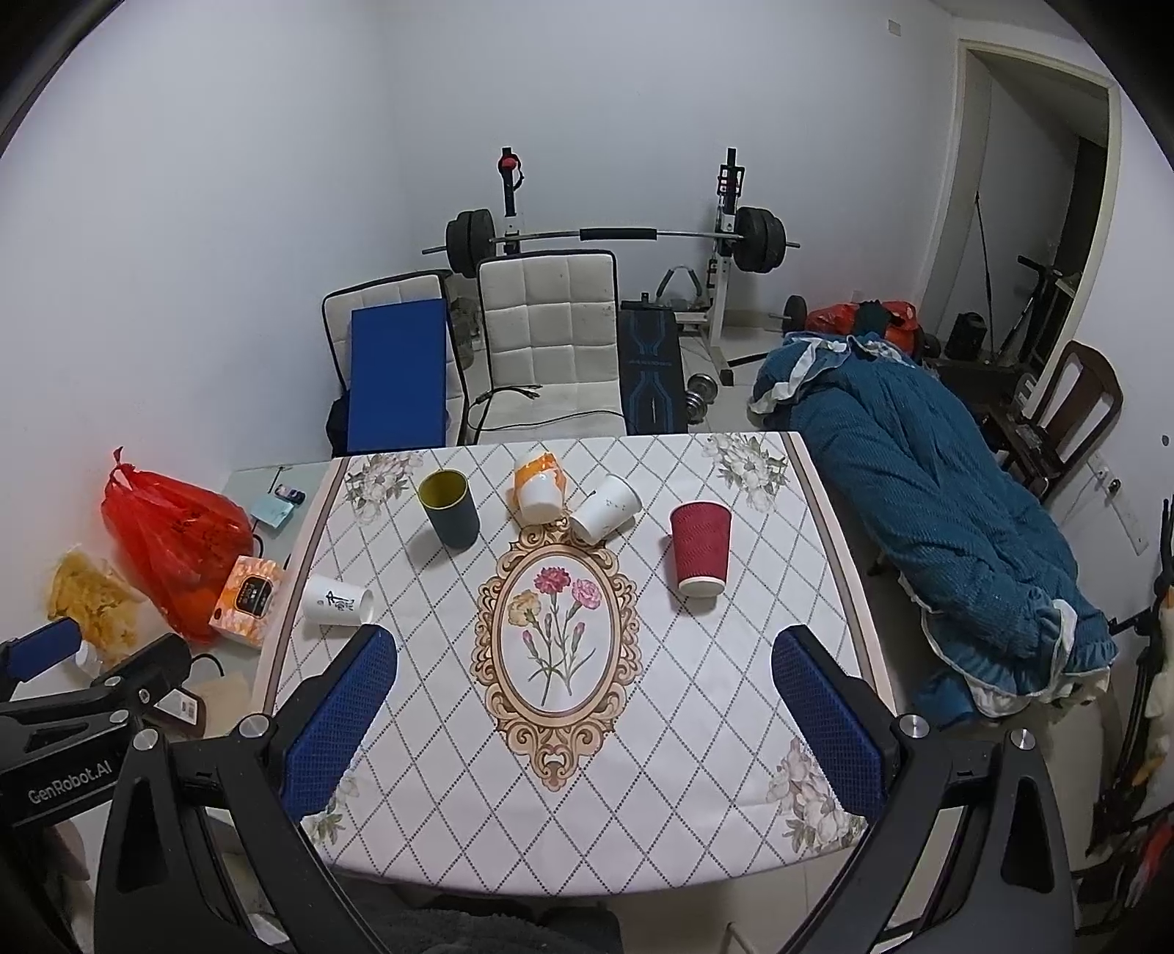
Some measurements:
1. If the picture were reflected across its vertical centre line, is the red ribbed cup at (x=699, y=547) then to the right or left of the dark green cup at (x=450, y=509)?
left
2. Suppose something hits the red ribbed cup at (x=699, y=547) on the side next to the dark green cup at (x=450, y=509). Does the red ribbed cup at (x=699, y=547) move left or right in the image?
right
